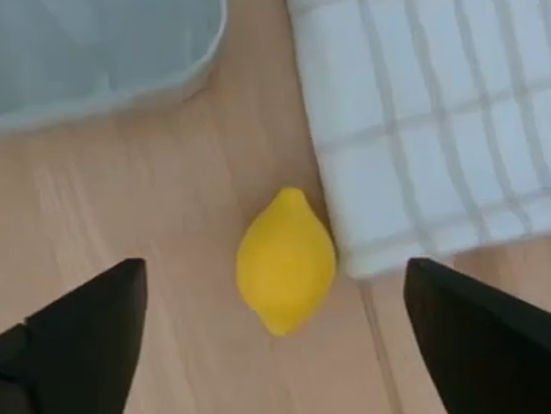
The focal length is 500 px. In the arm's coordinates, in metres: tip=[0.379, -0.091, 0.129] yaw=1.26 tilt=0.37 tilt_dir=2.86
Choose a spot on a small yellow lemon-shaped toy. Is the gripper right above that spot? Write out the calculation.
Small yellow lemon-shaped toy: pixel (284, 264)
Going straight down, the gripper lands at: (262, 247)
Offset right in the picture ≈ 0.009 m
Offset up in the picture ≈ -0.008 m
Picture right, in the arm's axes = (cos(yaw), sin(yaw)) = (cos(1.26), sin(1.26)) = (0.306, 0.952)
Picture up, in the arm's axes = (-sin(yaw), cos(yaw)) = (-0.952, 0.306)
Move = offset right × picture right + offset up × picture up = 0.009 × (0.306, 0.952) + (-0.008) × (-0.952, 0.306) = (0.010, 0.006) m
Target = tip + move = (0.379, -0.091) + (0.010, 0.006) = (0.389, -0.085) m
Distance to move = √(0.010² + 0.006²) = 0.012 m
Lined up (within 0.02 m)? 0.012 < 0.02, so yes
